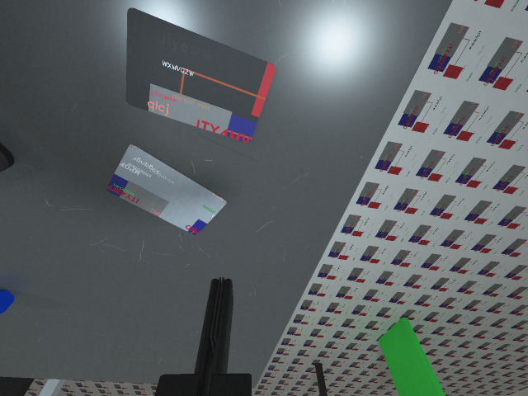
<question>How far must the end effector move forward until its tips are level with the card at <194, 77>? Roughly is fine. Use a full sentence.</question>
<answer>The forward distance from the fingertips along the gripper's axis to the card at <194, 77> is 89 millimetres.</answer>
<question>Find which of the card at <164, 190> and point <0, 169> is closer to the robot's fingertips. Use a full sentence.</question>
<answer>The hand is nearer to either the card at <164, 190> or point <0, 169>, and that one is the card at <164, 190>.</answer>
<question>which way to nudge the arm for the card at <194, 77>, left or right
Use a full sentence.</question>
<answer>In this image, the card at <194, 77> sits on the gripper's left.</answer>
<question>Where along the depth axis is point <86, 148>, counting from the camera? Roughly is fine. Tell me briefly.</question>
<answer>The depth at point <86, 148> is 179 millimetres.</answer>
